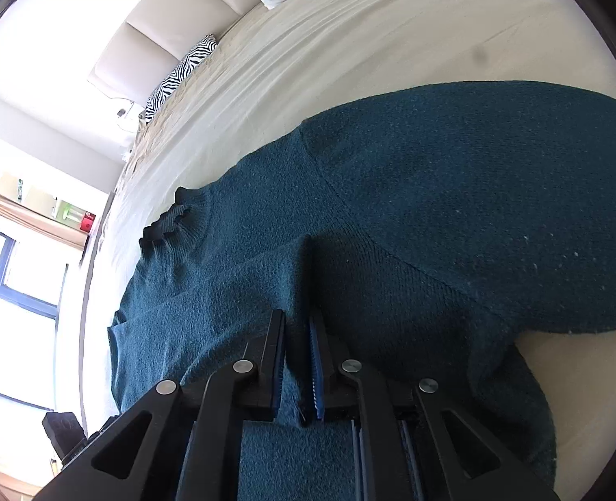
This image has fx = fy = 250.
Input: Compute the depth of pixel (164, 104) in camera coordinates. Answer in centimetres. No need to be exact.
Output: 104 cm.
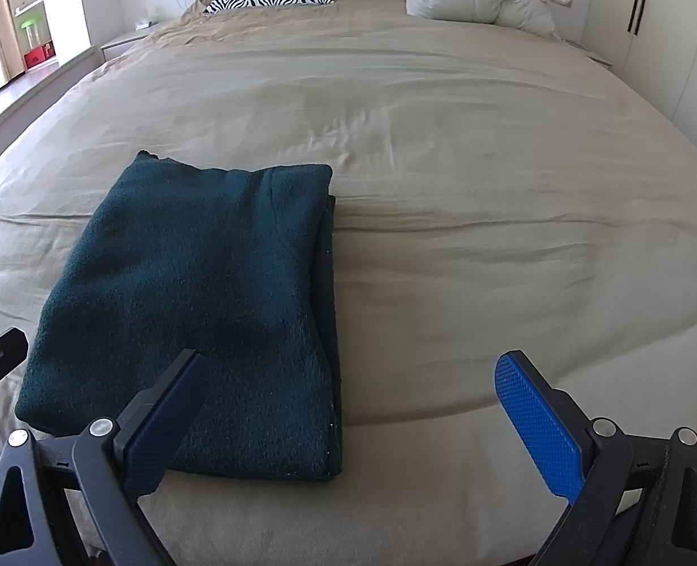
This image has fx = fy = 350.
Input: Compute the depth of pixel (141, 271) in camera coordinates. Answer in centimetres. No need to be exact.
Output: 23 cm.
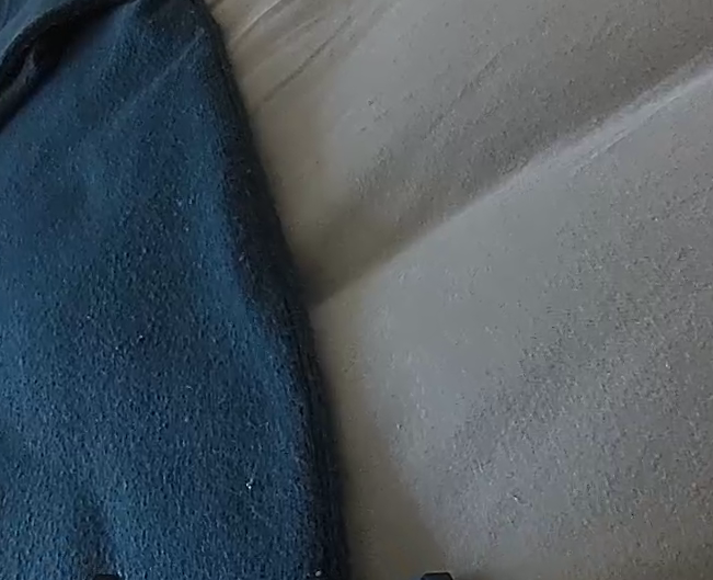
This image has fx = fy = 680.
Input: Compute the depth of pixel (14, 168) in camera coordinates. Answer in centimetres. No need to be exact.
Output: 34 cm.
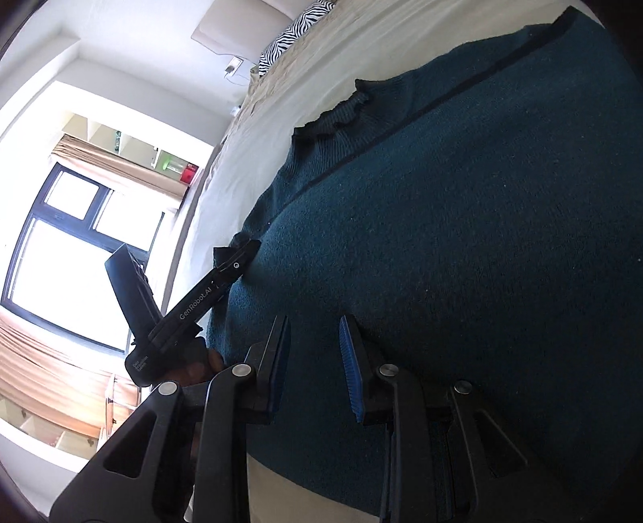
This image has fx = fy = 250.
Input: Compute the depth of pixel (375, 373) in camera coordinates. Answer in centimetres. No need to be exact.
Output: 8 cm.
